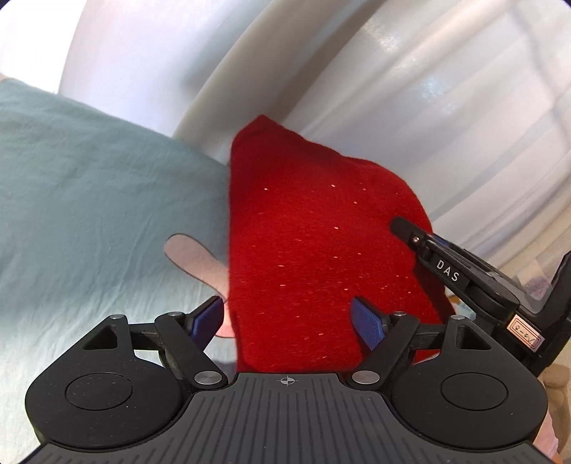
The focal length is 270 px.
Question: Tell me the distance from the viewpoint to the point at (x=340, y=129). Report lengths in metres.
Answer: approximately 0.373 m

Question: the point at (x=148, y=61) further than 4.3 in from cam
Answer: yes

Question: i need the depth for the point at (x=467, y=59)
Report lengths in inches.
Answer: approximately 10.3 in

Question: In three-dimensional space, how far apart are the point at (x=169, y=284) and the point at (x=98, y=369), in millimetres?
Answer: approximately 168 mm

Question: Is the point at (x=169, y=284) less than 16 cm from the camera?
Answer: no

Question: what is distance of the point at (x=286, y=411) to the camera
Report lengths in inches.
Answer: approximately 1.9 in

